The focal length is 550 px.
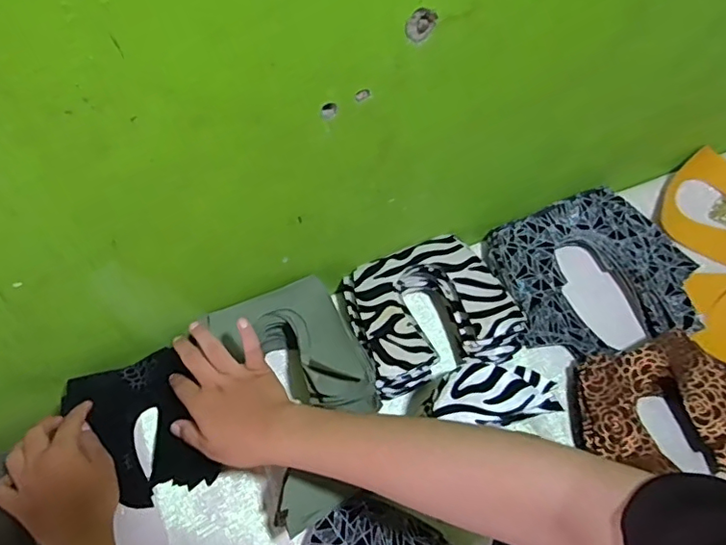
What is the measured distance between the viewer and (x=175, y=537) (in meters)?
0.498

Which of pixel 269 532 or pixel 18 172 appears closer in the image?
pixel 18 172

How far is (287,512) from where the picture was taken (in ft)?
1.531

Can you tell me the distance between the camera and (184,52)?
289mm

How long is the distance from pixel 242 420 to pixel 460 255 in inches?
11.26

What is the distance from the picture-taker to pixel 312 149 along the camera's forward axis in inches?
15.66

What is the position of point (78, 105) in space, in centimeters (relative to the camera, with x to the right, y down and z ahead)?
(-15.7, -9.2, 28.8)

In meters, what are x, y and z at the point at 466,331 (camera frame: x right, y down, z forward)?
(0.104, 0.060, 0.577)

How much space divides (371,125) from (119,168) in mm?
177

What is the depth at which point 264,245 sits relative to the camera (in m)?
0.494

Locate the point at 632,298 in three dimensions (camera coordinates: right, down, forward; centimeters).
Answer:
(28.7, 2.8, 63.0)

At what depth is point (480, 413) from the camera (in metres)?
0.502

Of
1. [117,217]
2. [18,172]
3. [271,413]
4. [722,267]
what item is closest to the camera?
[18,172]

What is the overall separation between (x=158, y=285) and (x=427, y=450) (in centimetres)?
27.1

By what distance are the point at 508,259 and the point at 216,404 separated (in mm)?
354

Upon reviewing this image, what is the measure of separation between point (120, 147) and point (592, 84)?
1.386 ft

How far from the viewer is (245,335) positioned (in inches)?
18.85

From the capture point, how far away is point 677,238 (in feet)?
2.204

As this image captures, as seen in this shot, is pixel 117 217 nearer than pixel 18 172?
No

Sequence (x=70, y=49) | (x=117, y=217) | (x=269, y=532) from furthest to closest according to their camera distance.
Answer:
(x=269, y=532), (x=117, y=217), (x=70, y=49)

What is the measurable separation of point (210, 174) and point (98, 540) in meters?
0.287

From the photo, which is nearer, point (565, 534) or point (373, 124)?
point (565, 534)

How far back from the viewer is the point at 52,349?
49.7 cm
